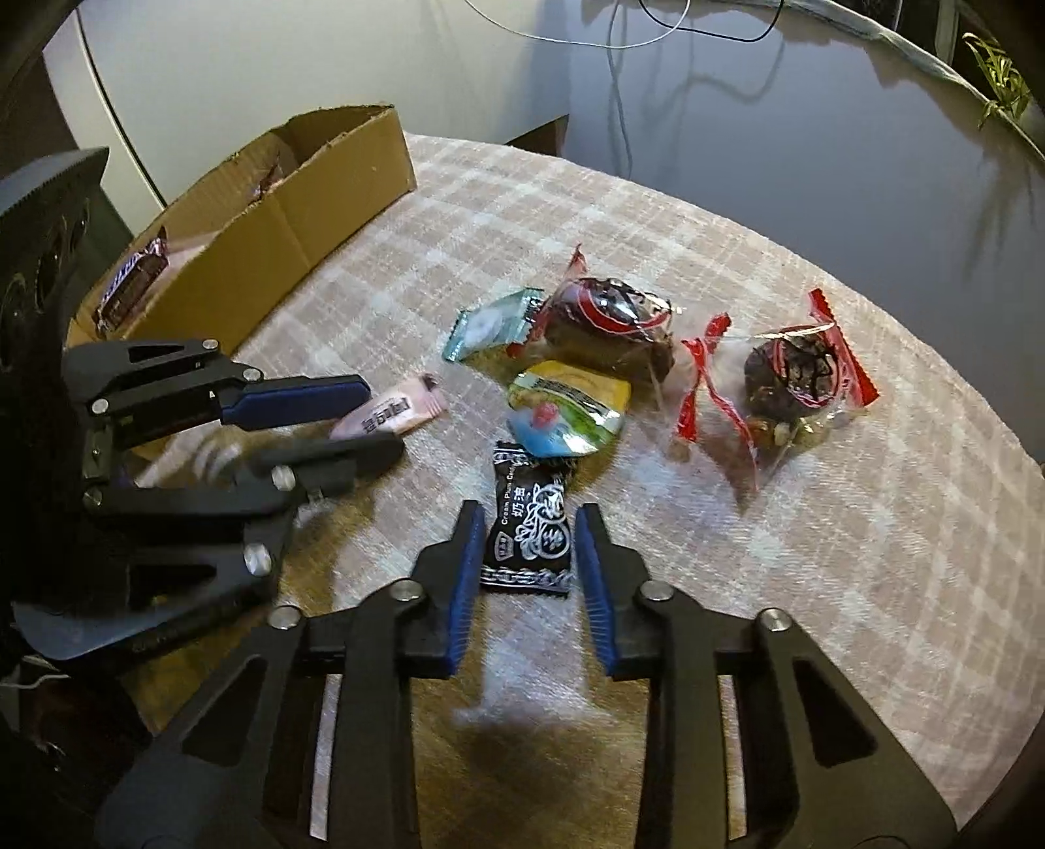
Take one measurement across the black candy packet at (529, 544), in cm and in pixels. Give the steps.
Actual size ≈ 4.3 cm
Edge pixels: (525, 590), (538, 460)
Size in pixels = sqrt((538 - 525)^2 + (590 - 460)^2) = 131 px
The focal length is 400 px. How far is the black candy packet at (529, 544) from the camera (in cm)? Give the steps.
Distance = focal length * actual size / size in pixels = 400 * 4.3 / 131 = 13.1 cm
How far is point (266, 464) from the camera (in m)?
0.10
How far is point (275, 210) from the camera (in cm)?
15.9
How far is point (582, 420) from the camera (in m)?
0.12
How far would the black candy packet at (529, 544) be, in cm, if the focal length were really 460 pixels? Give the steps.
Distance = focal length * actual size / size in pixels = 460 * 4.3 / 131 = 15.1 cm
